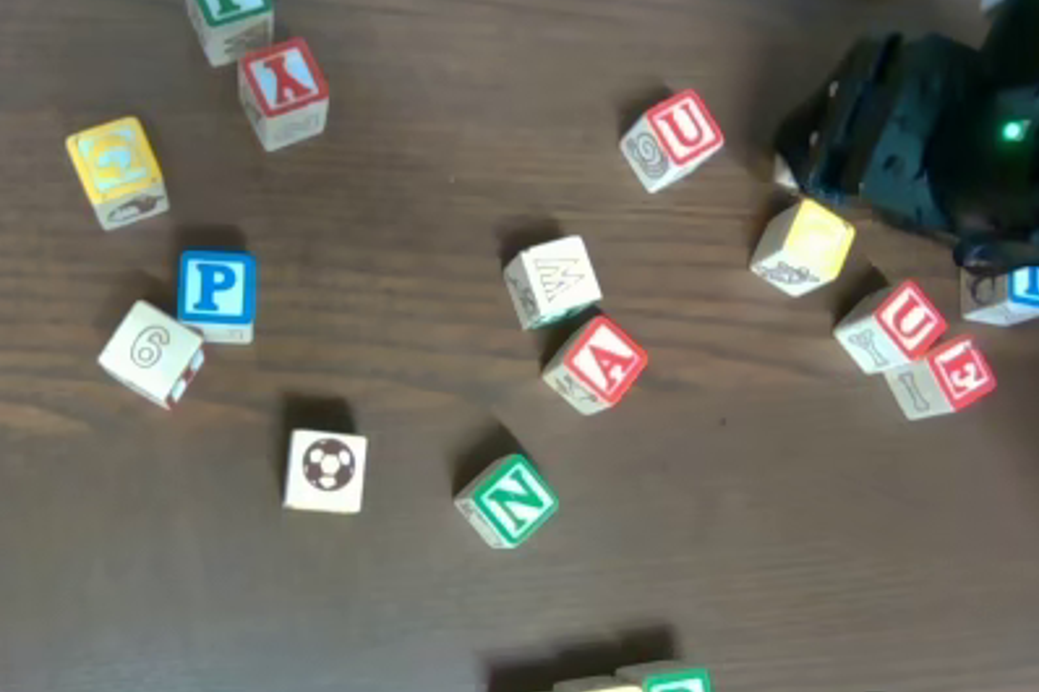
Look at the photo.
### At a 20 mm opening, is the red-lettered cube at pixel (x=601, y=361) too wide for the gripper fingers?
yes

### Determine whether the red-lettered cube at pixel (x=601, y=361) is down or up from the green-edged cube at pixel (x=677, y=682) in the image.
up

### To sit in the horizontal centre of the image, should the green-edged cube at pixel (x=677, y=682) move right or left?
left

